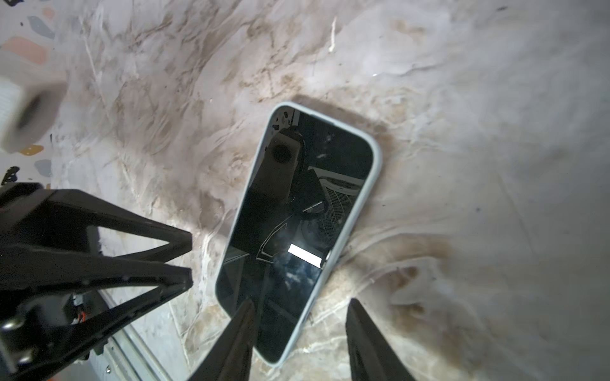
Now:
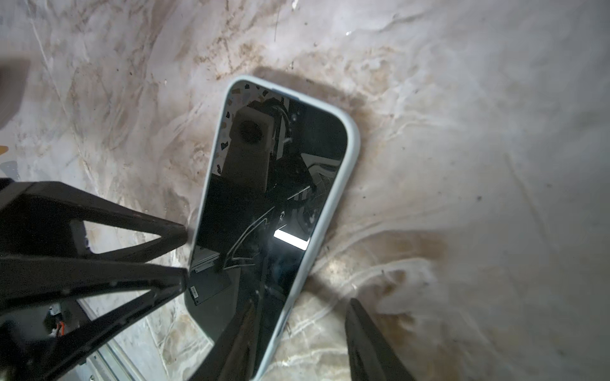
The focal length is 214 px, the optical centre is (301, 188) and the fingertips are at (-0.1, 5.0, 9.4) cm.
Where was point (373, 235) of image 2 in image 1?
[390, 237]
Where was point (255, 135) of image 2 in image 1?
[285, 156]
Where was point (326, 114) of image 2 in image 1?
[354, 136]
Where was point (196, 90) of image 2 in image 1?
[239, 109]
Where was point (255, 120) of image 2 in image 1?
[286, 144]
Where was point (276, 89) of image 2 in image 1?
[313, 114]
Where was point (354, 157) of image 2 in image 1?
[377, 172]
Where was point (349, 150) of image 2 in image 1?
[375, 166]
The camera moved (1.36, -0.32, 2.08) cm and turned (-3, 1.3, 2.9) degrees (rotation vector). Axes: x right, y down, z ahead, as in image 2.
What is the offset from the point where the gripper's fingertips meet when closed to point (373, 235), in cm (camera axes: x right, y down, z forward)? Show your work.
Same point in image 1: (390, 237)
Lens distortion: small, but non-square pixels can throw off triangulation
Depth by eye ≈ 9.0 cm
Right of the camera ≈ 3.0 cm
Down from the camera ≈ 1.8 cm
Offset = (right, down, depth) - fingertips = (3.0, 1.8, 9.0) - (-0.1, 5.0, 9.4) = (3.1, -3.2, -0.4) cm
Is that point where the fingertips would close? no
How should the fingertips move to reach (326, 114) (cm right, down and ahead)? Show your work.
Same point in image 1: (354, 136)
Lens distortion: small
Without the rotation = (354, 136) rotated by (3, -1.3, -2.9) degrees = (347, 122)
Shift in x = 347 - 326 = 21 px
Pixels from centre = 347 - 301 = 46 px
Depth = (focal length · move right - pixels from centre · move ahead) / shift = (214 · 1.36 - 46 · 2.08) / 21 = (291.04 - 95.68) / 21 = 195.36 / 21 = 9.3 cm
Right of the camera ≈ 1.1 cm
Down from the camera ≈ -3.0 cm
Offset = (right, down, depth) - fingertips = (1.1, -3.0, 9.3) - (-0.1, 5.0, 9.4) = (1.2, -8.0, -0.1) cm
Is that point where the fingertips would close? no
